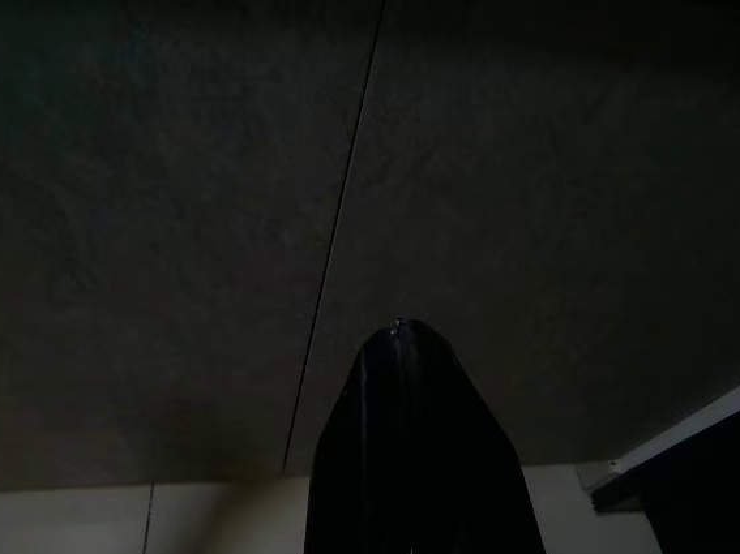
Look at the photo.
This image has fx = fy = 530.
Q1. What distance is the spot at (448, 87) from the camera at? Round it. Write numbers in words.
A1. Twenty-seven centimetres

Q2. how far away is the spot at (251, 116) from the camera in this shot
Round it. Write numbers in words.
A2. Twenty-seven centimetres

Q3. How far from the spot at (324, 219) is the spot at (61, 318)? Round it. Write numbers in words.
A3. Twenty-two centimetres

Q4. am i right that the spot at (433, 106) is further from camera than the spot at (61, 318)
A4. No

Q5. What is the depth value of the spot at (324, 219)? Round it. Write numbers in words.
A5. Thirty-four centimetres

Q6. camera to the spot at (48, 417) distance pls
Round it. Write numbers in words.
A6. Fifty-two centimetres

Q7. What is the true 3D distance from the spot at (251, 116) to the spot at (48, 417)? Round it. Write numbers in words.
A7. Forty-three centimetres

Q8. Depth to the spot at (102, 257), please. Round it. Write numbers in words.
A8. Thirty-four centimetres

